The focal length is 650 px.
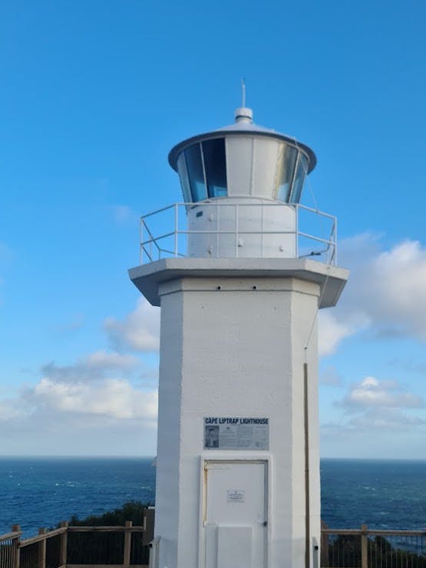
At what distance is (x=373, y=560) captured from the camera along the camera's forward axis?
12537 mm

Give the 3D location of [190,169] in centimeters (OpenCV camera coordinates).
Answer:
(-35, -188, 1112)

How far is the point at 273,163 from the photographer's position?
10.8 meters

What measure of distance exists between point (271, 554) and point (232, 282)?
13.4ft

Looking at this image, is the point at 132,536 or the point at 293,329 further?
the point at 132,536

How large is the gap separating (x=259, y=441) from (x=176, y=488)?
141 centimetres

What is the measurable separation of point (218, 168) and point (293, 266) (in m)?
2.20

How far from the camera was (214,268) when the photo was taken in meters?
9.86

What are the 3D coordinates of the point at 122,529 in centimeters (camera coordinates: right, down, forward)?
(-184, 495, 1284)

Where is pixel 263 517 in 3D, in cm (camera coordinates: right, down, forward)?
(74, 340, 917)

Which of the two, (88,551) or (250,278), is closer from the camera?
(250,278)

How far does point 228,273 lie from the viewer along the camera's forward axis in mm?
9980

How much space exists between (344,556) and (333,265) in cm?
636

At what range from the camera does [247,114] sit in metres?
11.2

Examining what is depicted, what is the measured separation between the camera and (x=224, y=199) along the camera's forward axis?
10.7 metres

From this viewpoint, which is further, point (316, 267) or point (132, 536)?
point (132, 536)

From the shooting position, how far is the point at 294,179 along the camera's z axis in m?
11.1

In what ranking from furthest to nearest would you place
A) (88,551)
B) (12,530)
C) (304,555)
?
(88,551)
(12,530)
(304,555)

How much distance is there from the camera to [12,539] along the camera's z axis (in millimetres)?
10999

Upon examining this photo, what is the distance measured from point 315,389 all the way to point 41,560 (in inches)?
240

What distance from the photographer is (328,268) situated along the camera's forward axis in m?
9.99

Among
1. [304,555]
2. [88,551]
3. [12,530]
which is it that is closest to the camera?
[304,555]

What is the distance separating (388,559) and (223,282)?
23.2 ft
